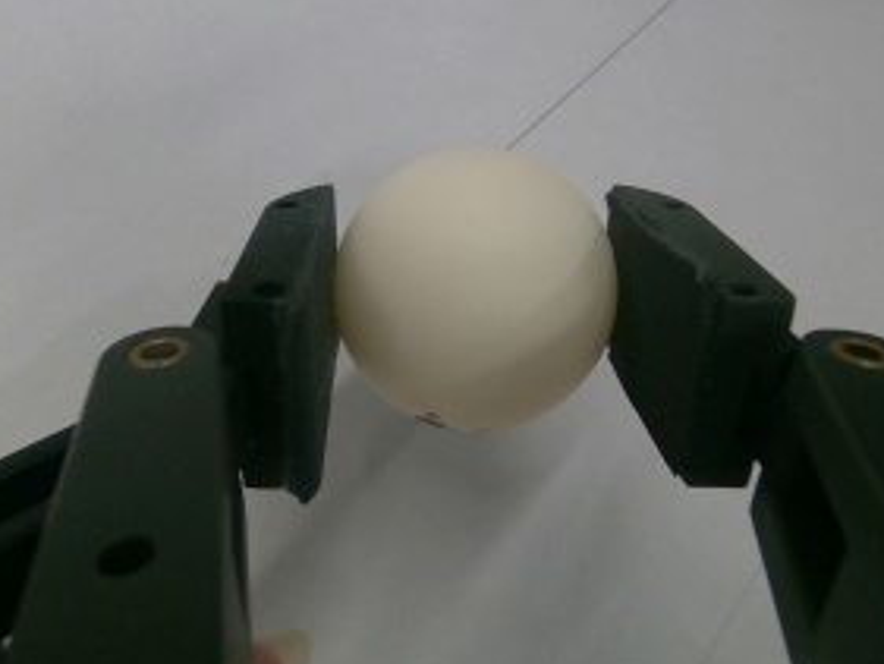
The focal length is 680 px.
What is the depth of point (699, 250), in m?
0.090
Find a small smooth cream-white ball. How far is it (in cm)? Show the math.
Location: (476, 278)
Opposite edges: (338, 291), (615, 291)
Size in the image = 615 - 338 = 277 px
Actual size ≈ 4.2 cm
Depth = focal length * actual size / size in the image = 680 * 4.2 / 277 = 10.3 cm
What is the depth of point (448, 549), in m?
0.116
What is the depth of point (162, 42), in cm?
14.9
